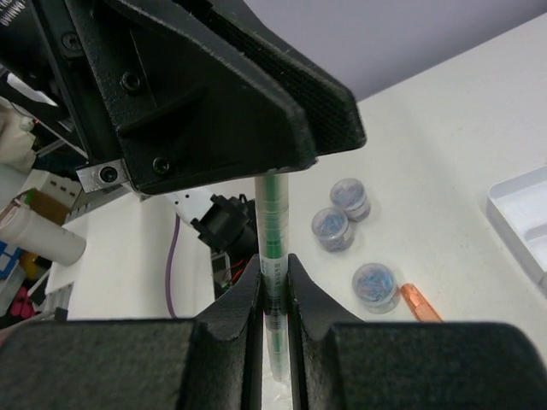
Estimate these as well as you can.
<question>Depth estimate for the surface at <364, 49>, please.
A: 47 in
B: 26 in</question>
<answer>B</answer>
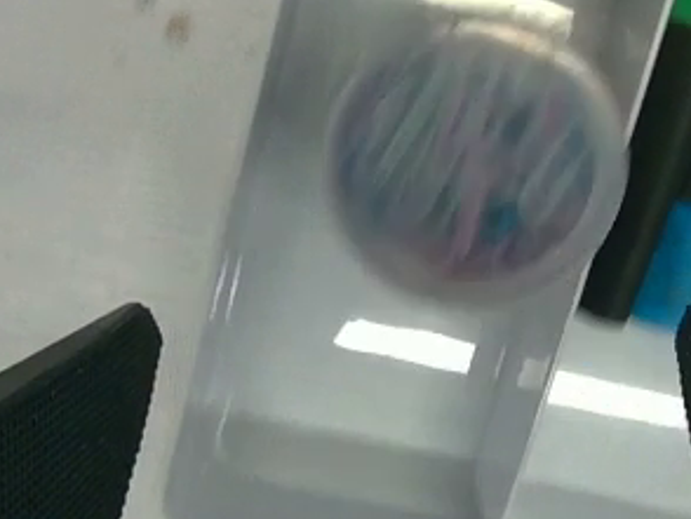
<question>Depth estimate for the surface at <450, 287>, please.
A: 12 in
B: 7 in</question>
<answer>B</answer>
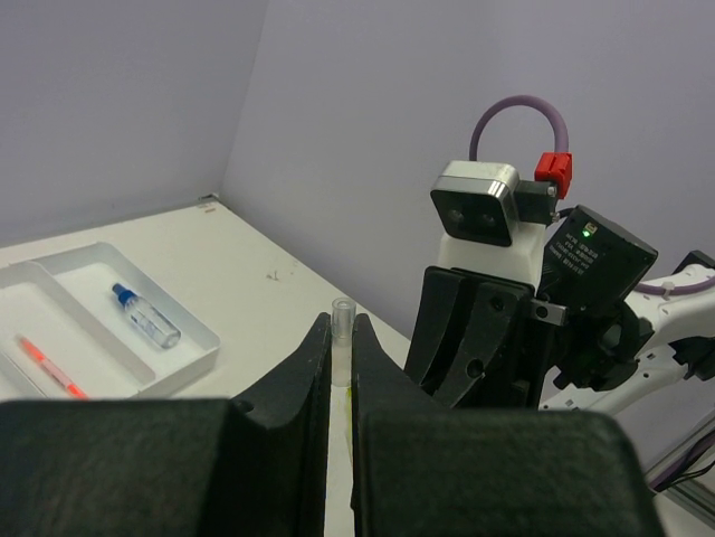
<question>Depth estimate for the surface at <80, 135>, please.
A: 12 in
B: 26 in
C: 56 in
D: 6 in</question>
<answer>B</answer>
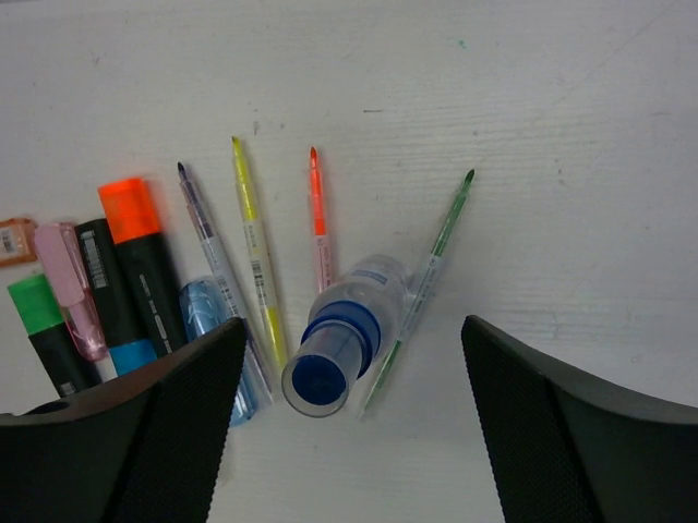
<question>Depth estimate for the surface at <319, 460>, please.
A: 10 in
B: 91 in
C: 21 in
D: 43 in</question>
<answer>A</answer>
